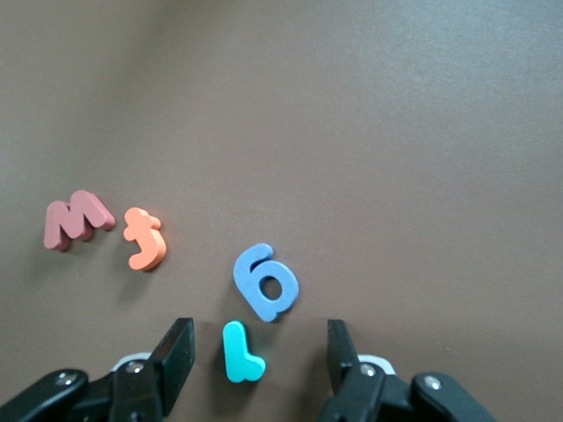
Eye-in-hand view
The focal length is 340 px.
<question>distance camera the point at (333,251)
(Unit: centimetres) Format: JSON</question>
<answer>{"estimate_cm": 16.2}</answer>
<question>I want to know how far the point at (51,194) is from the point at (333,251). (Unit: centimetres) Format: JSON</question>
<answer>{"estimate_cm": 15.6}</answer>
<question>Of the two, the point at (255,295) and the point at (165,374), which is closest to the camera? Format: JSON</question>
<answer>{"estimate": "point at (165,374)"}</answer>
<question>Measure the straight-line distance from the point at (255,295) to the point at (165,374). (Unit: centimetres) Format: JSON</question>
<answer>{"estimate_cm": 4.9}</answer>
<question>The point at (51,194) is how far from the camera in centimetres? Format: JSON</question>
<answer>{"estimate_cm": 18.6}</answer>
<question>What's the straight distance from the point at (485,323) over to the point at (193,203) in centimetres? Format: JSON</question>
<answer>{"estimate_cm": 14.7}</answer>
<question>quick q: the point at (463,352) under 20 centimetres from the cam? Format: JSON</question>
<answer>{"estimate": true}</answer>
